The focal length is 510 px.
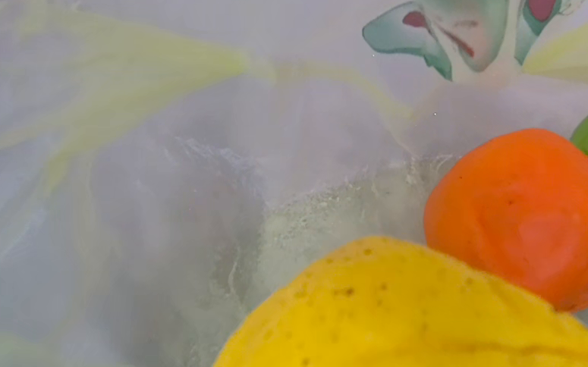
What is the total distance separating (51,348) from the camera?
9.88 inches

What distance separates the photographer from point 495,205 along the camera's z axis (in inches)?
6.83

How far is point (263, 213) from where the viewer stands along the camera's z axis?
276 millimetres

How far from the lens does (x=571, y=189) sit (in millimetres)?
167

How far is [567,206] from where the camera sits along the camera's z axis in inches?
6.49
